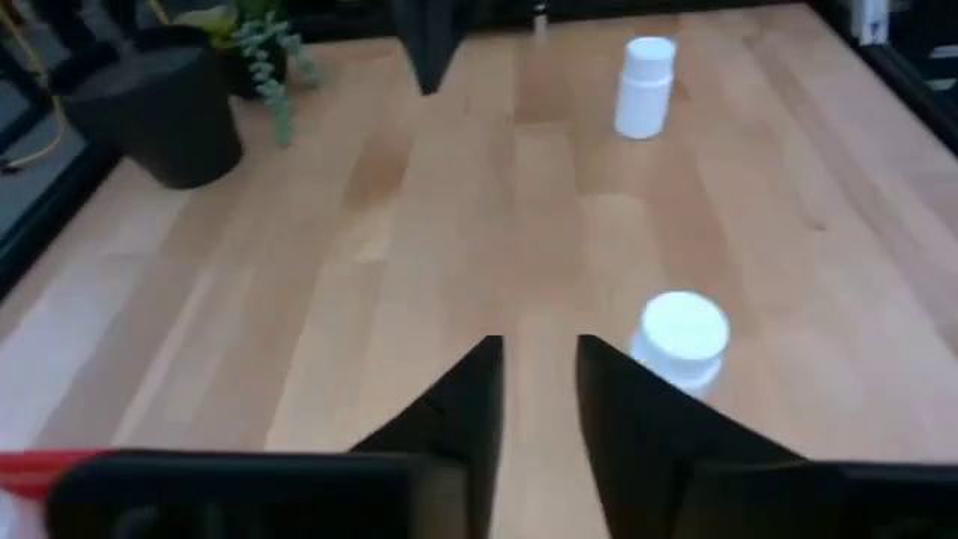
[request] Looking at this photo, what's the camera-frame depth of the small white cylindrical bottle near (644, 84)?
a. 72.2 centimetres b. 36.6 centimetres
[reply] b
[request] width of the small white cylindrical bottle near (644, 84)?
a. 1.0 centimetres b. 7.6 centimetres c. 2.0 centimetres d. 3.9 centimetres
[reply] d
